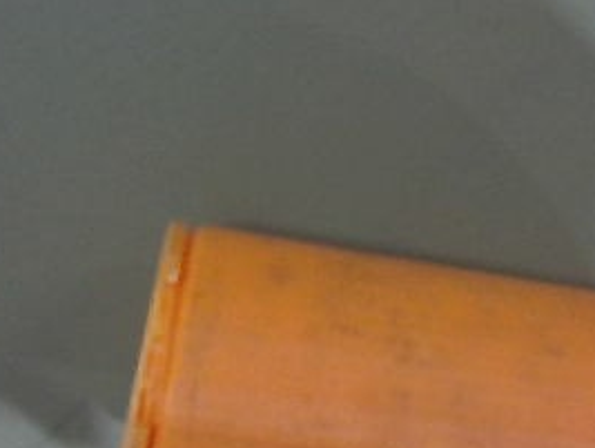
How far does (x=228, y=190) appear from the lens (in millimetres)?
168

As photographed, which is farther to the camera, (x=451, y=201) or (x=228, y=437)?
(x=451, y=201)

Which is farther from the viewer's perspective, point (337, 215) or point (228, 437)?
point (337, 215)

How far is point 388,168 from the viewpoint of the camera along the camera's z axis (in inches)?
6.61

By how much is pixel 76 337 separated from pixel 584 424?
0.269 ft

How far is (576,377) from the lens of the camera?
0.14 m

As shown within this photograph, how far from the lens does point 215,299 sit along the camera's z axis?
0.462 ft

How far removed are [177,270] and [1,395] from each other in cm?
4.9

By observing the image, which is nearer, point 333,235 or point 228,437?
point 228,437

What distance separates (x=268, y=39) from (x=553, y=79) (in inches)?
1.84

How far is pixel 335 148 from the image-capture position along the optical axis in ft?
0.55

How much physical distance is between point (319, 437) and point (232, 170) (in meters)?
0.05

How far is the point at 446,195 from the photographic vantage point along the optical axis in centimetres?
17.0

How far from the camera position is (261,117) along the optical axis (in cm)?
16.4

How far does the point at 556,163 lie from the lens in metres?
0.17

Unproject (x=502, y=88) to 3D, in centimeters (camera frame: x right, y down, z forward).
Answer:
(3.3, -2.2, 16.5)

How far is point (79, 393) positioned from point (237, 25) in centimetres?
6.6

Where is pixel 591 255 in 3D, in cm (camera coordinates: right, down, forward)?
(5.0, 0.5, 17.4)

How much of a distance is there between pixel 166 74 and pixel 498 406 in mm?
71

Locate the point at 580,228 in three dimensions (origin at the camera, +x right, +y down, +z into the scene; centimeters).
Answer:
(4.7, 0.1, 17.3)

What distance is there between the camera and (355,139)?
0.17 meters
